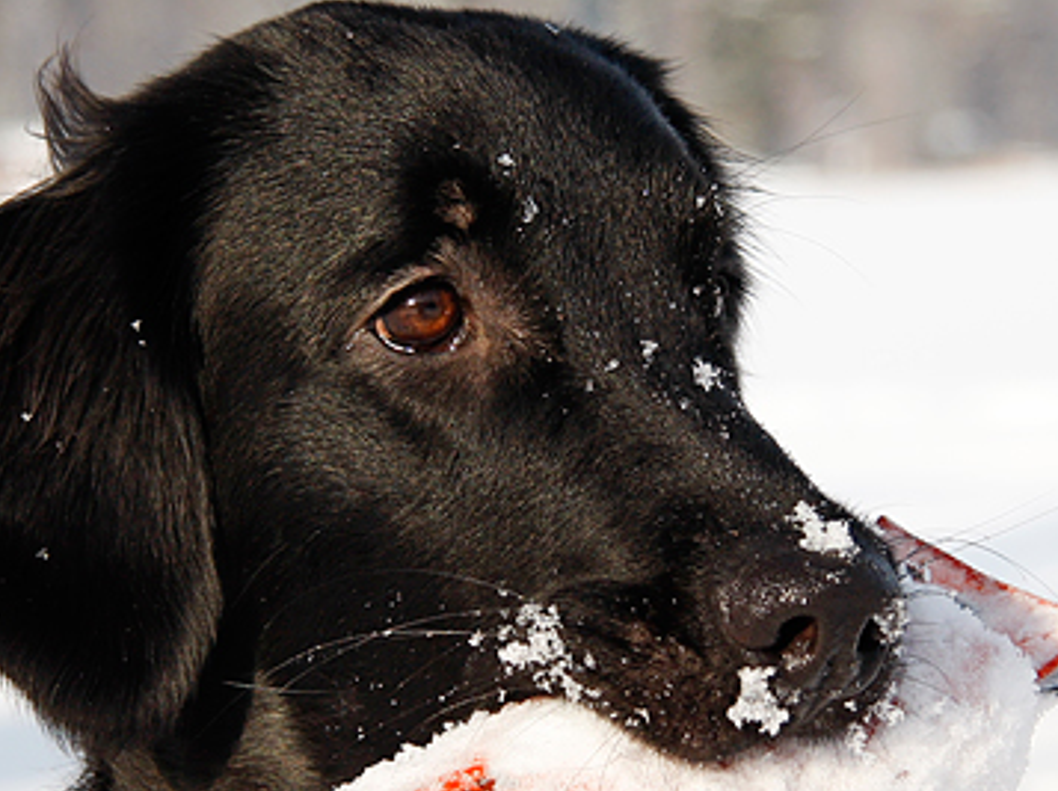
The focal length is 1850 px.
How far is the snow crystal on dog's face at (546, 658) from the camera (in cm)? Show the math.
Edges: (534, 602), (566, 698)
Real span ≈ 11.5 cm
Span in pixels = √((566 − 534)² + (698 − 602)²) = 101 px
Depth = focal length × real span ÷ span in pixels = 1850 × 11.5 ÷ 101 = 210.6 cm
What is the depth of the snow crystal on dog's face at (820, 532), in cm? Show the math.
Edges: (787, 520), (853, 550)
Real span ≈ 7.5 cm
Span in pixels = √((853 − 787)² + (550 − 520)²) = 72 px
Depth = focal length × real span ÷ span in pixels = 1850 × 7.5 ÷ 72 = 192.7 cm
